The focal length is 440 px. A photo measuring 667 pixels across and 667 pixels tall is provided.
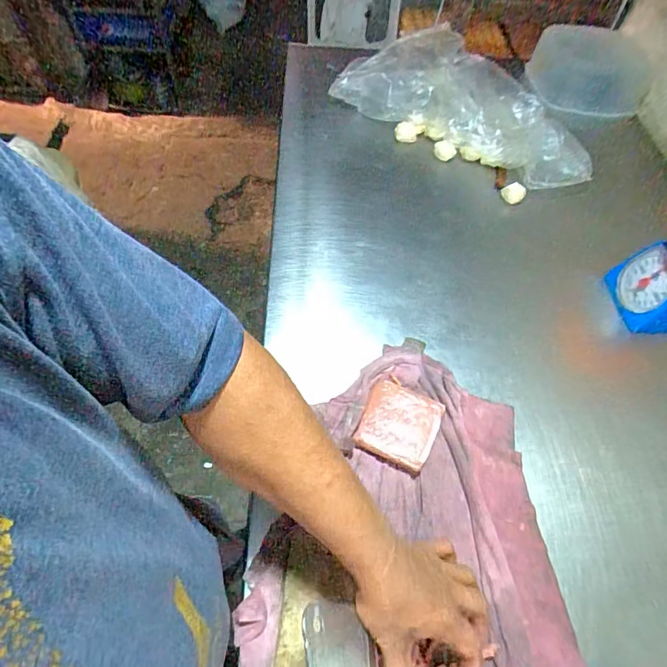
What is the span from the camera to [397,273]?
2.471ft

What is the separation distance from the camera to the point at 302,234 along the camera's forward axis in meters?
0.790

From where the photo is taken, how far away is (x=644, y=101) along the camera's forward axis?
101.1cm

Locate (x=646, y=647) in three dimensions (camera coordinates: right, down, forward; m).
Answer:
(0.354, 0.355, 0.493)

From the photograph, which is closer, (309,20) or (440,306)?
(440,306)

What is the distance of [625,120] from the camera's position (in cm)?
101.0

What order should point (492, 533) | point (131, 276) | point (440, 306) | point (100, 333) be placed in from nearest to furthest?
point (100, 333)
point (131, 276)
point (492, 533)
point (440, 306)

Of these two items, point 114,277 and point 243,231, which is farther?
point 243,231

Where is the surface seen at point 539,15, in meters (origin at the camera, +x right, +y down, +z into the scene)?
(0.657, -1.016, 1.389)

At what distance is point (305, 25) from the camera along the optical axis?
210.4 cm

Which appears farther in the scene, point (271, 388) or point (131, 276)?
point (271, 388)

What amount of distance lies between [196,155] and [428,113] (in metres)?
1.481

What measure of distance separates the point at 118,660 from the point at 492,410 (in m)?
0.534

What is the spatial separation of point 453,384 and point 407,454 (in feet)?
0.459

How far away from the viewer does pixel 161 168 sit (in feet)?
6.882

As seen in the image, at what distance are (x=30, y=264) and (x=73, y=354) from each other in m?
0.052

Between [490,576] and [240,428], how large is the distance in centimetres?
37.5

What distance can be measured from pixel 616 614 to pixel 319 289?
579 millimetres

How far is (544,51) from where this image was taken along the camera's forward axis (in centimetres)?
105.2

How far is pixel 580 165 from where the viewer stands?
0.879 meters

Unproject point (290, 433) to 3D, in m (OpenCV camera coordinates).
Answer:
(-0.033, 0.077, 0.332)

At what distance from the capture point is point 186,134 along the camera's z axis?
7.146 ft

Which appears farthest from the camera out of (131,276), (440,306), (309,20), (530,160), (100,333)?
(309,20)
